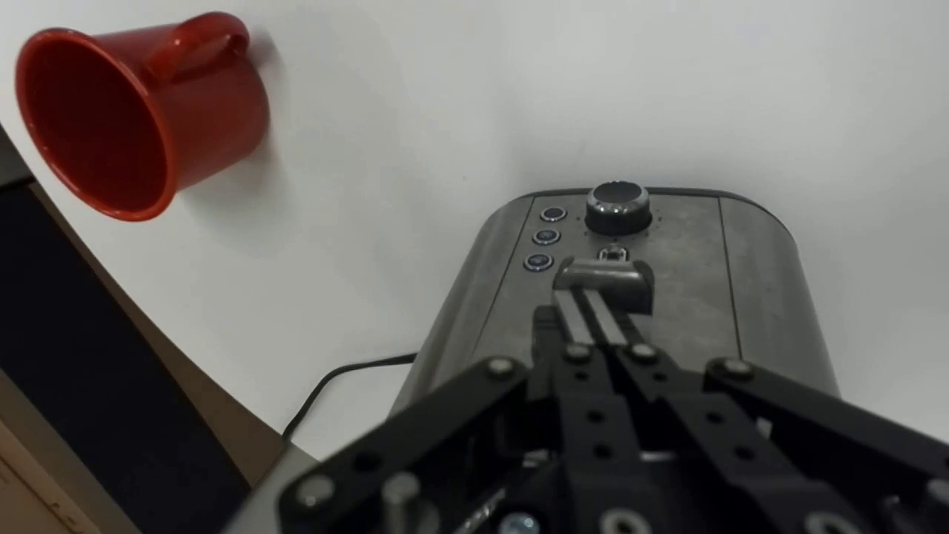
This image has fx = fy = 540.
As a diptych made by cutting this image in two, which panel shows the knob, right or left? -> Right
To bring the knob to the middle of the view, should the image content be dragged right or left? -> Left
